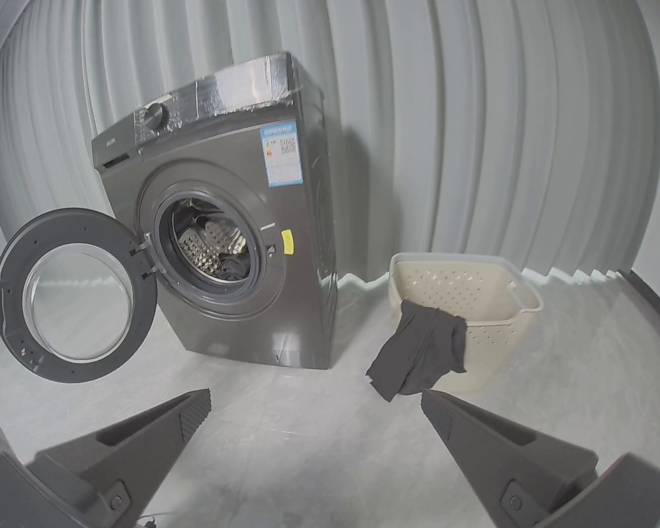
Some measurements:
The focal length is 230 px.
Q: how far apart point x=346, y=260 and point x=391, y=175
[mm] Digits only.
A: 454
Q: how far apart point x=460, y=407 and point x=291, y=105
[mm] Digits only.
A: 439
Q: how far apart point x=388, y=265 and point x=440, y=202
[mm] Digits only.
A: 402
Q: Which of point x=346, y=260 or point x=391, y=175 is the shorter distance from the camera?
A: point x=391, y=175
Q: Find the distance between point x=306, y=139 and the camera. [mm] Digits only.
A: 390
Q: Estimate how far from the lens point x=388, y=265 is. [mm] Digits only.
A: 1166
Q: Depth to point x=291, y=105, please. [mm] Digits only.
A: 341
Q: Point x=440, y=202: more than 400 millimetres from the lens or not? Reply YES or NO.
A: YES
